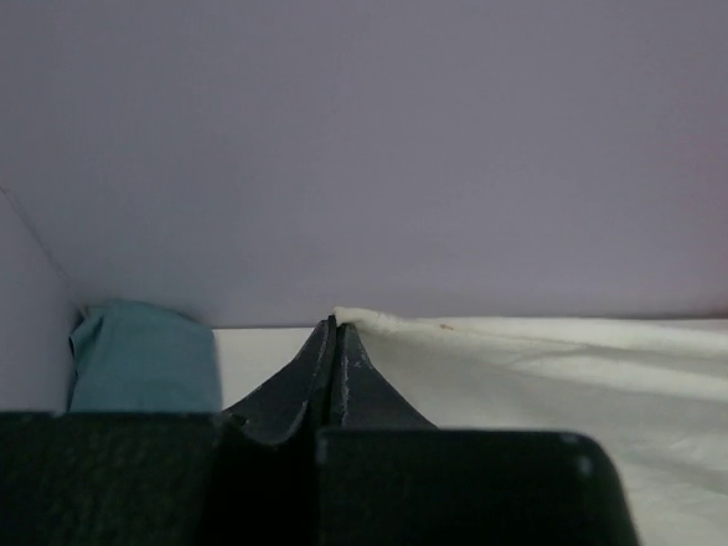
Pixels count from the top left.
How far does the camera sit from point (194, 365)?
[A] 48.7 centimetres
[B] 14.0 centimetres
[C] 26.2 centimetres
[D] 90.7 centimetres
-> [A]
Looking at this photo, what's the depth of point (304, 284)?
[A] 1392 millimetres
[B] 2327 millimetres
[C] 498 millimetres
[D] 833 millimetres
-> [C]
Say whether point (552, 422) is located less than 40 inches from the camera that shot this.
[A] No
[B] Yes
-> [B]
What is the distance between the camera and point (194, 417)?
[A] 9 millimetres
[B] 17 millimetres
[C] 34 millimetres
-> [C]
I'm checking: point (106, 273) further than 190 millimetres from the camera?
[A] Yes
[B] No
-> [A]
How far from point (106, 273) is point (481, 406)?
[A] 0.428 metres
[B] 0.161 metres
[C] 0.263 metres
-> [A]
